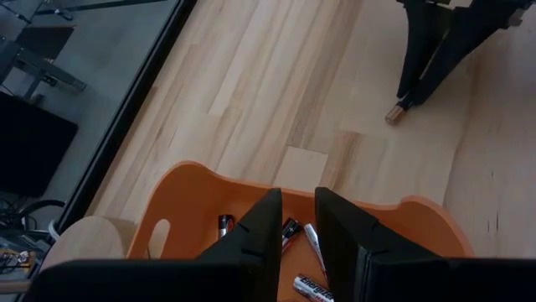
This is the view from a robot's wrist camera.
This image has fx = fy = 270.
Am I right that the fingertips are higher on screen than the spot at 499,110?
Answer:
no
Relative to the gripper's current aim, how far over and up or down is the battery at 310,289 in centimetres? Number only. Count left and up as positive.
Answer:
-1.9, -10.3
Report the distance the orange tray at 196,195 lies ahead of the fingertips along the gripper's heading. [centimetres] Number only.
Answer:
10.5
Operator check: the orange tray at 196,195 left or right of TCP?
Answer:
left
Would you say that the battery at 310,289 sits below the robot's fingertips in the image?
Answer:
yes
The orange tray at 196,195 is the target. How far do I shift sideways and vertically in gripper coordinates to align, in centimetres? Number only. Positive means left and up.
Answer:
7.2, -5.5
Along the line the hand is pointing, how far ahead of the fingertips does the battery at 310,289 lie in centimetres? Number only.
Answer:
5.3
